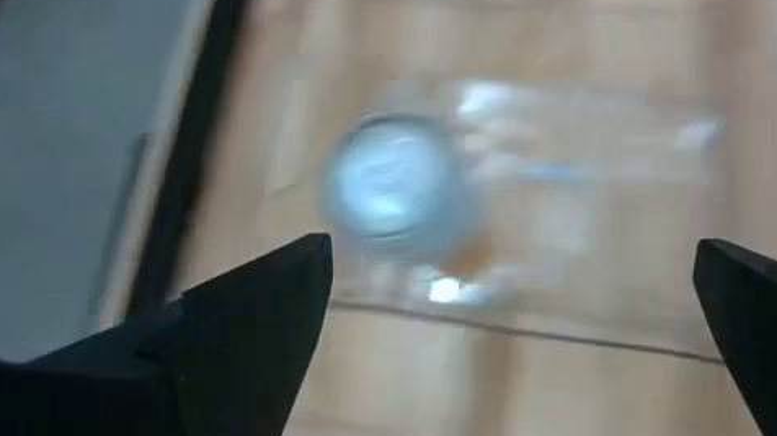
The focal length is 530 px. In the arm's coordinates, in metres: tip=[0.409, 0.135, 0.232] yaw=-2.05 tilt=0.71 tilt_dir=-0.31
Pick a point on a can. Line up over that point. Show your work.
Can: at (395, 190)
Spot straight below the gripper: (542, 327)
Error right in the picture ≈ -0.050 m
Error up in the picture ≈ 0.043 m
Picture right, in the arm's axes = (cos(yaw), sin(yaw)) = (cos(-2.05), sin(-2.05)) = (-0.461, -0.887)
Picture up, in the arm's axes = (-sin(yaw), cos(yaw)) = (0.887, -0.461)
Move = error right × picture right + error up × picture up = -0.050 × (-0.461, -0.887) + 0.043 × (0.887, -0.461) = (0.061, 0.025) m
Goal = tip + move = (0.409, 0.135) + (0.061, 0.025) = (0.470, 0.160) m
Length of the move = √(0.061² + 0.025²) = 0.066 m
Lined up before moving (within 0.02 m)? 0.066 ≥ 0.02, so no
